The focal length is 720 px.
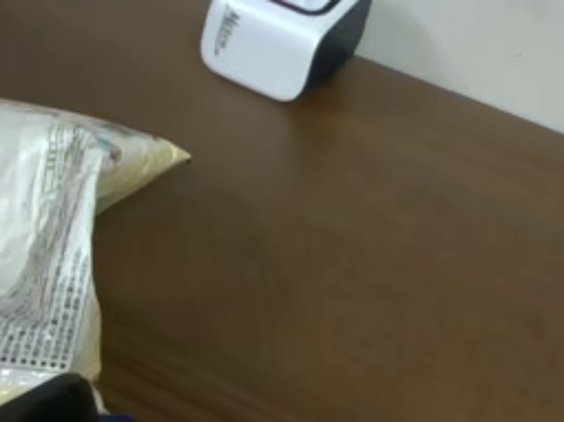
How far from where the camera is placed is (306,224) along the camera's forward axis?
1.401 ft

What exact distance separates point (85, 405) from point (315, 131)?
0.428 meters

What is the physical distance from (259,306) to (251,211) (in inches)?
3.10

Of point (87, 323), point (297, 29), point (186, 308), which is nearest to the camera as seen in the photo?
point (87, 323)

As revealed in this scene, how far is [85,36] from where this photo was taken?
58.2 centimetres

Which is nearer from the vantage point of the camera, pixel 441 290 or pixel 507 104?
pixel 441 290

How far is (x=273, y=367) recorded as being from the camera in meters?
0.335

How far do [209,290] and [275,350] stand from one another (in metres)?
0.049

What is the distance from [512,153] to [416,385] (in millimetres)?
273

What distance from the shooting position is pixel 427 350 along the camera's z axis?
0.356m

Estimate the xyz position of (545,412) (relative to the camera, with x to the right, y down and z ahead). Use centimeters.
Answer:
(12.5, 9.7, 33.3)

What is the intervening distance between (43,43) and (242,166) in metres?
0.195

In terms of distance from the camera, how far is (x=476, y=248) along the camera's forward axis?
43.4cm

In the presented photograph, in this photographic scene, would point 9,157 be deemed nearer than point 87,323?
No

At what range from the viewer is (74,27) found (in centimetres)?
58.9

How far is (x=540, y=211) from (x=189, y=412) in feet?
0.945

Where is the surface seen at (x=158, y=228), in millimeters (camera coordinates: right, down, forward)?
(-62, 8, 406)

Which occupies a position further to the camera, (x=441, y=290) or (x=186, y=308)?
(x=441, y=290)

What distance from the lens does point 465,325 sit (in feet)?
1.232

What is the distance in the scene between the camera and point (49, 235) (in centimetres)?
30.7

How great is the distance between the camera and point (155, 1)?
2.197ft

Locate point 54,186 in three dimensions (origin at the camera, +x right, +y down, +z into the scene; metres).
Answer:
(-0.090, -0.011, 0.322)

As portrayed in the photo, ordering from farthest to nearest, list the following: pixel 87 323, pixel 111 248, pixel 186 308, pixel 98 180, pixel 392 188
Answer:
pixel 392 188 > pixel 111 248 > pixel 186 308 > pixel 98 180 > pixel 87 323
